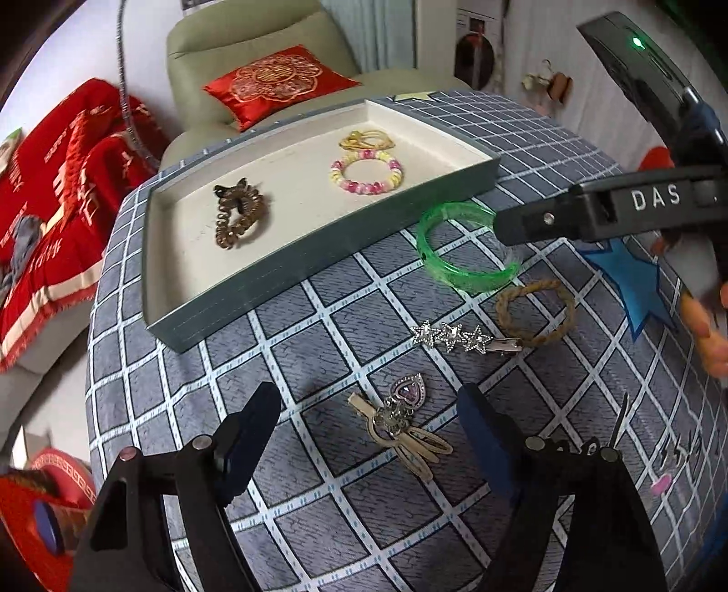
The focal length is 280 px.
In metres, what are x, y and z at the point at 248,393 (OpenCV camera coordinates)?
(-0.064, 0.045, 0.139)

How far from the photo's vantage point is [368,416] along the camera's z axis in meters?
0.129

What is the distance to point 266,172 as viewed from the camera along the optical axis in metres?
0.251

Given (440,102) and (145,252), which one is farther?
(440,102)

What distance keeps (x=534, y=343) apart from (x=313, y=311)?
0.132 m

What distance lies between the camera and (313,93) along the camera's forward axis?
654mm

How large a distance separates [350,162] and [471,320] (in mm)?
187

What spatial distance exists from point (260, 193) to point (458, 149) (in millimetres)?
192

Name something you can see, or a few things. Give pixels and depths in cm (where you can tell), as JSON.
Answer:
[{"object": "braided brown bracelet", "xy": [535, 312]}, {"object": "star hair clip", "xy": [460, 339], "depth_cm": 14.1}, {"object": "purple heart clip", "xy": [401, 418], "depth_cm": 12.7}, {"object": "green bangle", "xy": [460, 246]}, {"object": "brown coil hair tie", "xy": [239, 216]}, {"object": "grey tray", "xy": [318, 254], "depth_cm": 16.6}]

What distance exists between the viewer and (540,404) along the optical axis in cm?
12.5

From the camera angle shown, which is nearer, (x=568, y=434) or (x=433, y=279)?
(x=568, y=434)

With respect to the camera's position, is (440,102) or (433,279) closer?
(433,279)

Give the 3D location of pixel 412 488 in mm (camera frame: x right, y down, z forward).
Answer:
(21, 82, 110)

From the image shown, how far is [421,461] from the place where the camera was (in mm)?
116

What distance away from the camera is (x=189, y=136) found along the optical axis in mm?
539

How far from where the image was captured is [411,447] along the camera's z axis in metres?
0.120

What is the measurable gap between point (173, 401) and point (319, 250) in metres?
0.132

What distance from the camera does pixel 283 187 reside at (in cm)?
23.0
